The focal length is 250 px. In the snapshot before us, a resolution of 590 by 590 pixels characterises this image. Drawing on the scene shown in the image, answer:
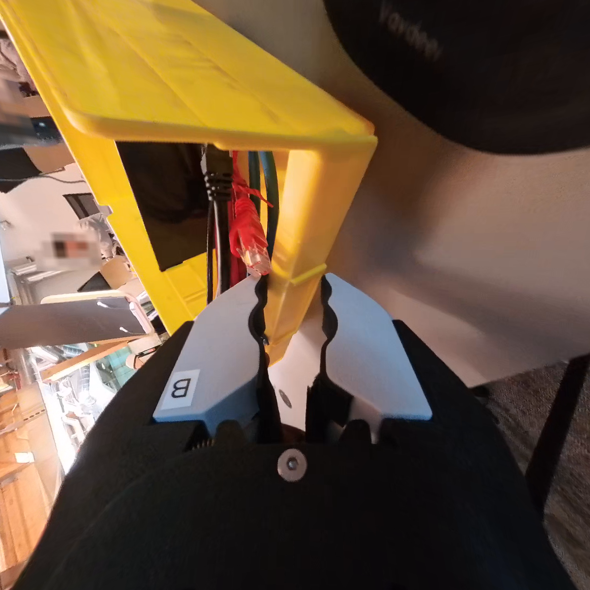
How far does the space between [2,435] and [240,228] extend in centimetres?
582.5

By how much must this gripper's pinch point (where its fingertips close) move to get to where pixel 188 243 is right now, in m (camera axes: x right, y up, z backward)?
(-0.105, 0.041, -0.100)

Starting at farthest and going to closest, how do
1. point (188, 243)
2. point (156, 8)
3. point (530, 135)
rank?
point (188, 243)
point (156, 8)
point (530, 135)

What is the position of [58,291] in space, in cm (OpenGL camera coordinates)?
(-443.8, 7.2, -464.6)

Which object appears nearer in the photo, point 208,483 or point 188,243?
point 208,483

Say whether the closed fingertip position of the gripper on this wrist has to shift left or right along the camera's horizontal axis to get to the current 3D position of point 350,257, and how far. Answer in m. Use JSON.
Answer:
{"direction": "right", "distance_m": 0.034}

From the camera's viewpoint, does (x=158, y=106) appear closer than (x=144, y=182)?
Yes

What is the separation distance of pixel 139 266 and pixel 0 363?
222.02 inches

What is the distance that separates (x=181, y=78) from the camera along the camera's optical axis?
0.237 ft

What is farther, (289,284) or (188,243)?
(188,243)

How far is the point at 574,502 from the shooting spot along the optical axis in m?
0.844

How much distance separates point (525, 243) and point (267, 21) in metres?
0.159

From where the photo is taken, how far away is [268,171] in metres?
0.133

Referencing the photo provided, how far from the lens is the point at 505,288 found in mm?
93

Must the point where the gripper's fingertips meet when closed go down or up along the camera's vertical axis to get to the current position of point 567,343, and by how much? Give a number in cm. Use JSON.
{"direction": "down", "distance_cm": 2.6}

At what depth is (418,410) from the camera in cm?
6.3

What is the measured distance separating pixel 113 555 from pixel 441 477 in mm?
58

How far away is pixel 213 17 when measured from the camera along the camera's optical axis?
5.25 inches

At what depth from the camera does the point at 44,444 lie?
331.8 centimetres

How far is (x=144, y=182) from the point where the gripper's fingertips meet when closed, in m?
0.137

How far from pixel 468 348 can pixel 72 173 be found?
17.090ft

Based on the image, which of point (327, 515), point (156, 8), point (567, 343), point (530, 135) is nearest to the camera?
point (327, 515)

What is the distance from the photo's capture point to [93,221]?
2583 mm

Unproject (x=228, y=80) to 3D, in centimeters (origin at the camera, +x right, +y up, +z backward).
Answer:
(-2.2, 7.0, -8.1)

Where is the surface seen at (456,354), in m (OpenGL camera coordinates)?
(0.079, -0.029, -0.121)

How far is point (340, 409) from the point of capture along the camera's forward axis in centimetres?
7.1

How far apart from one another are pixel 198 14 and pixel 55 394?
5633 millimetres
